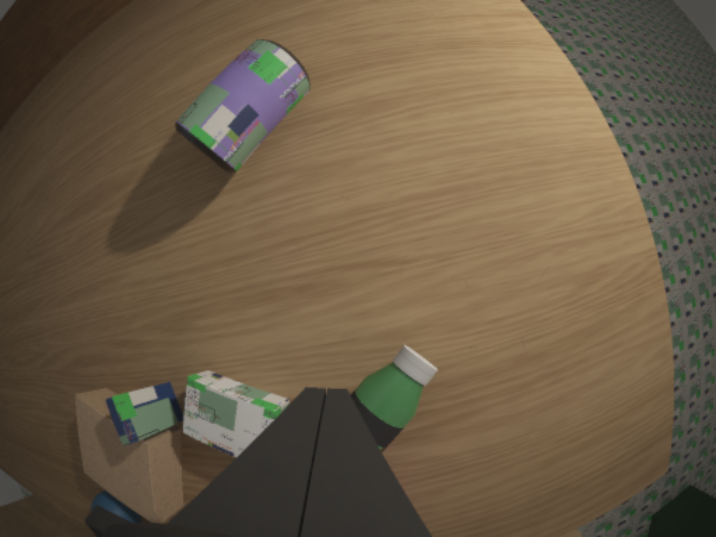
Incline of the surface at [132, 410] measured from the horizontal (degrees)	90
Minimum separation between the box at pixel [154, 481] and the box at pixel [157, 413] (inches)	0.2
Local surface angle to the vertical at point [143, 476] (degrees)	89
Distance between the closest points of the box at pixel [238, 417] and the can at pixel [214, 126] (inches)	6.8
